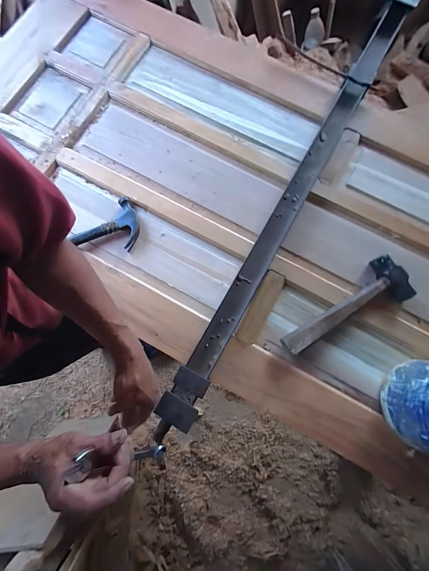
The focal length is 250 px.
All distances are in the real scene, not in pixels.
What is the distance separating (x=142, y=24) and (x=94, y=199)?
0.54m

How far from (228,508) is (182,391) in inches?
38.18

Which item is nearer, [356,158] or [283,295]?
[283,295]

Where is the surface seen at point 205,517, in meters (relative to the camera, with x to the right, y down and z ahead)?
(-0.042, 0.995, 1.060)

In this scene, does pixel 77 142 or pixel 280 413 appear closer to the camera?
pixel 280 413

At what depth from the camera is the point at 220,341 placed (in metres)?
0.52

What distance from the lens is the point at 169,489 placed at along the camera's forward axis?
3.504 feet

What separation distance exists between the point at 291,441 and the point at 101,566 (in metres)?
0.85

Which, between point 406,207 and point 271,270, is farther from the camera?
point 406,207

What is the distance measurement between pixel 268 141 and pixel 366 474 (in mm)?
1468

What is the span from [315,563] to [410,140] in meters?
1.58

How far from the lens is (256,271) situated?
1.813ft

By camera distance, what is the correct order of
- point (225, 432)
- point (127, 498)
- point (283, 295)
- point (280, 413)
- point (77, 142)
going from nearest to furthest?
point (280, 413) < point (283, 295) < point (77, 142) < point (127, 498) < point (225, 432)

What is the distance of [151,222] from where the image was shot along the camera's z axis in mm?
585

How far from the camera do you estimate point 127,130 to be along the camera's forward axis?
2.071 feet

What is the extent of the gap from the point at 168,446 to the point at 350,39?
223.6 centimetres

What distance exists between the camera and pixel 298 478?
112.1cm

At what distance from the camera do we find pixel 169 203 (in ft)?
1.95

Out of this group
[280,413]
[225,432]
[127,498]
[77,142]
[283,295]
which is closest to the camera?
[280,413]

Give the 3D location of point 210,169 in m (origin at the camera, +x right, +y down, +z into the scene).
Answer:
(-0.010, -0.287, 0.615)

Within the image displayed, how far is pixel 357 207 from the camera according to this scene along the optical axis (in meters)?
0.61

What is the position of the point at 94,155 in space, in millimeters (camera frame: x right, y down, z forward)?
(-304, -330, 617)

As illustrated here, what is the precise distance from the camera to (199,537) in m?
1.03
